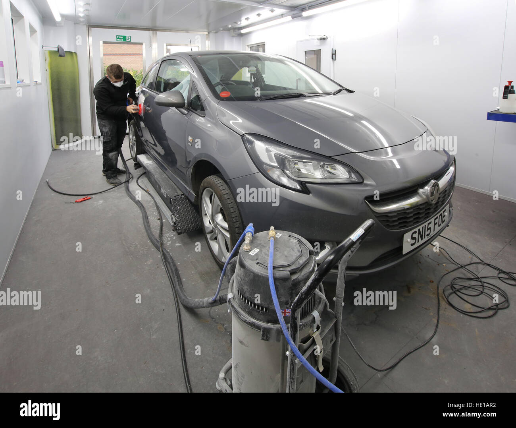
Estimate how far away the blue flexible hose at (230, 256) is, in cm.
132.0
